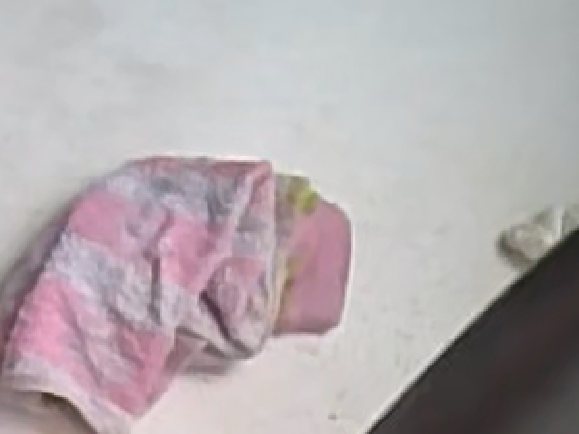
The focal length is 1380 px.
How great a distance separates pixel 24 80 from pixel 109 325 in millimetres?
181

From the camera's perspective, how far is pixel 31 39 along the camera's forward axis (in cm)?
71.4

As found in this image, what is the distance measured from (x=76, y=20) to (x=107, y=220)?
169mm

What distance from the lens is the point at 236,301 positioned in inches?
22.76

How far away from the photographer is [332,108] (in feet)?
2.332

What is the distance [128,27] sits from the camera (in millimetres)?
721

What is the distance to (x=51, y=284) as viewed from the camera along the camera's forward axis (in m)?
0.563

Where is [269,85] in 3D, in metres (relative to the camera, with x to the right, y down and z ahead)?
(-0.011, -0.066, 0.704)

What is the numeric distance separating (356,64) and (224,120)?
89mm

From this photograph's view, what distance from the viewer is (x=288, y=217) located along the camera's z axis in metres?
0.620

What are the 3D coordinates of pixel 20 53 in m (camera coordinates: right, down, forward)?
(-0.138, -0.084, 0.708)

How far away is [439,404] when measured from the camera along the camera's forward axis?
167 millimetres

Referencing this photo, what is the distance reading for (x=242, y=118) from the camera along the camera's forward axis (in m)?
0.687

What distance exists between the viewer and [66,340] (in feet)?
1.834

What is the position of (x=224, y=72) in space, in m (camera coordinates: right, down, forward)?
(-0.033, -0.073, 0.703)
